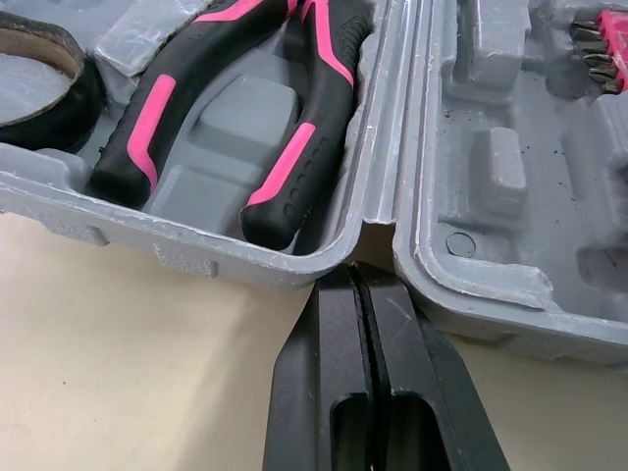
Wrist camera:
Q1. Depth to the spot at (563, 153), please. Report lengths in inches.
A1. 4.9 in.

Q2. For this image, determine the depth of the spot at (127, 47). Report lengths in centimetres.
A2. 10.2 cm.

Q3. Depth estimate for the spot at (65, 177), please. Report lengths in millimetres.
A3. 74 mm.

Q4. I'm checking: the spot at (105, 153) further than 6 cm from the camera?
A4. Yes.

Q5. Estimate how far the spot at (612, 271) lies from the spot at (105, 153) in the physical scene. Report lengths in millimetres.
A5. 128 mm.

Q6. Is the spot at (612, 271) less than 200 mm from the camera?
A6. Yes.

